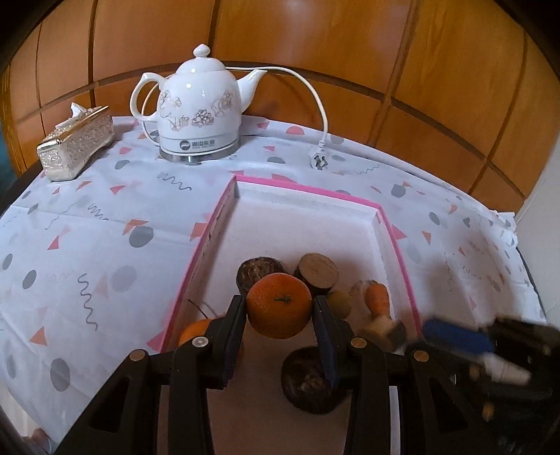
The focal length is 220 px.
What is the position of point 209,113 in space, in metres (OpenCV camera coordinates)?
(-0.101, -0.191, 0.263)

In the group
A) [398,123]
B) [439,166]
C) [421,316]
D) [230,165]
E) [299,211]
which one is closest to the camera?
[421,316]

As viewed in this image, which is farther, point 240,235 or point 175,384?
point 240,235

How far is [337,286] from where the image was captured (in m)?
0.193

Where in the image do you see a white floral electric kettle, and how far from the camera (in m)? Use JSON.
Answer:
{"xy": [201, 109], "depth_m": 0.253}

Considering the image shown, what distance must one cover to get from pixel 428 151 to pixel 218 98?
49.2 centimetres

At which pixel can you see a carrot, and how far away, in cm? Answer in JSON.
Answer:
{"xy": [377, 298], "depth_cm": 17.0}

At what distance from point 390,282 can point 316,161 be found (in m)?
0.244

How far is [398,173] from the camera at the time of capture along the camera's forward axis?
0.418 meters

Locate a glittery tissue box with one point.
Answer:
[77, 142]

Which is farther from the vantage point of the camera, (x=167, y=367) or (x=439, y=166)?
(x=439, y=166)

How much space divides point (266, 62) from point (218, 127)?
200mm

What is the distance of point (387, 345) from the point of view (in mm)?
129

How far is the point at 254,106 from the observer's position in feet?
1.284

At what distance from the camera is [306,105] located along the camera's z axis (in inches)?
15.07

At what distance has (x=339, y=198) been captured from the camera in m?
0.251

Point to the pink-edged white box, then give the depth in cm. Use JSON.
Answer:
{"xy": [308, 191], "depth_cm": 25.1}

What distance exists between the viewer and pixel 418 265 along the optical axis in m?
0.239

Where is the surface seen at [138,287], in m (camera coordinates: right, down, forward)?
(-0.125, 0.040, 0.161)

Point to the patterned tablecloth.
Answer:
(88, 245)

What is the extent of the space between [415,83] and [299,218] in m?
0.419

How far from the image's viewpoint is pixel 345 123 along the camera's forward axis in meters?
0.401

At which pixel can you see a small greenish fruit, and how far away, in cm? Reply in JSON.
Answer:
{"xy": [340, 303], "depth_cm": 15.8}
